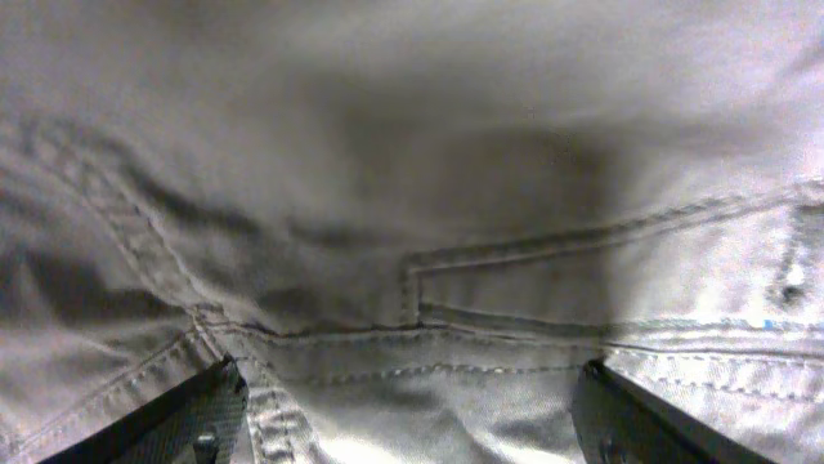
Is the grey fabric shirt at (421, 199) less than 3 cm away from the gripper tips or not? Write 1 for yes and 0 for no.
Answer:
0
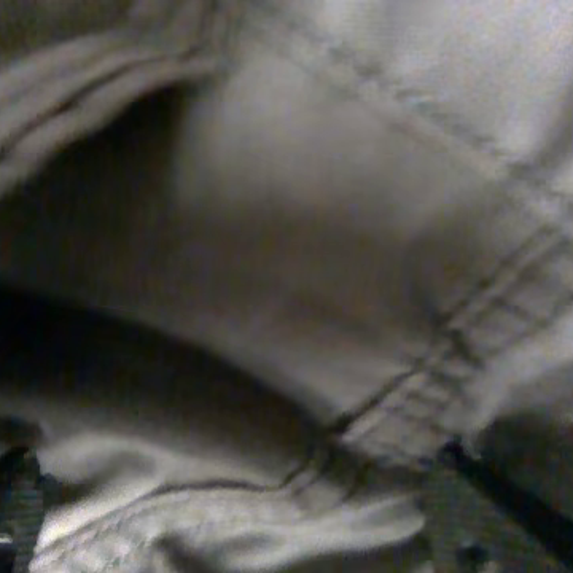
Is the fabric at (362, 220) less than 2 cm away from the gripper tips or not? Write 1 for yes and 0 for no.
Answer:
0
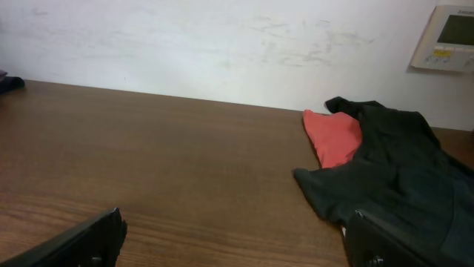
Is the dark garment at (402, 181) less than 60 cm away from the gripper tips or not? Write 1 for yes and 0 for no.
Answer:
1
